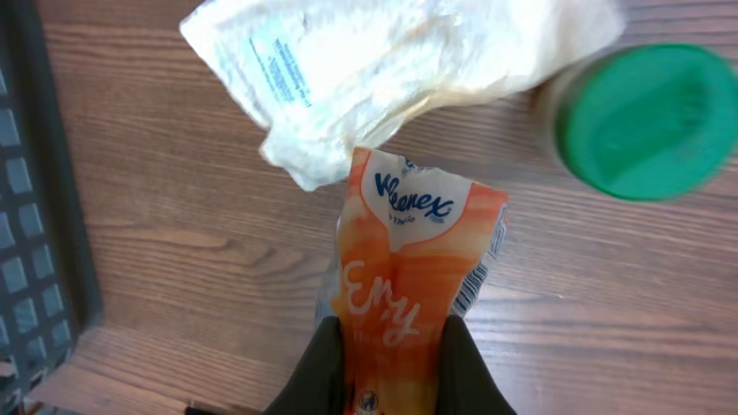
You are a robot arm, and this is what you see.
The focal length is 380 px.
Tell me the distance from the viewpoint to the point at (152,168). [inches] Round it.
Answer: approximately 12 inches
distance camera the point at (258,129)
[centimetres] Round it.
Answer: approximately 28 centimetres
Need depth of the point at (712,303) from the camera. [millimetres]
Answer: approximately 249 millimetres
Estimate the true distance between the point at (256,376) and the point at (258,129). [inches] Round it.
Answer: approximately 9 inches
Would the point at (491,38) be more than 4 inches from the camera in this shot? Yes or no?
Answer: yes
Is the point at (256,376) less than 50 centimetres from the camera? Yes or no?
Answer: yes
